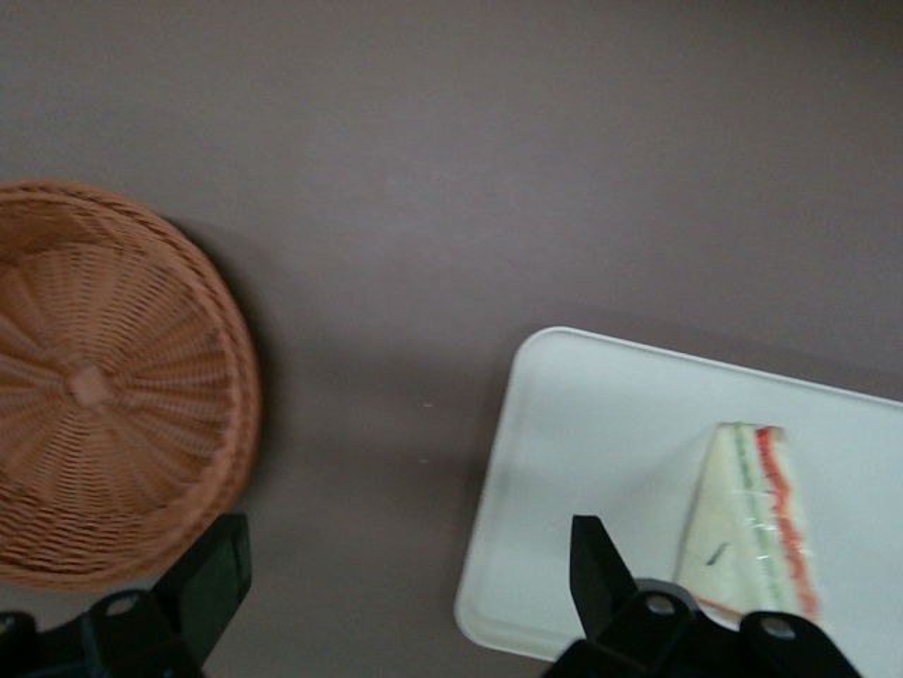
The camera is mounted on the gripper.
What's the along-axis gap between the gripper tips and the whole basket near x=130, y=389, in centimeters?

25.7 centimeters

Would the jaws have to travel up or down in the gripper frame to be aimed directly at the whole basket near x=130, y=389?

down

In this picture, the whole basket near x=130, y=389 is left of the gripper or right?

left

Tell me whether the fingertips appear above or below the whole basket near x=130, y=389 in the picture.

below

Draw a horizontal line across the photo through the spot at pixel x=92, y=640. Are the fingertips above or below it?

above

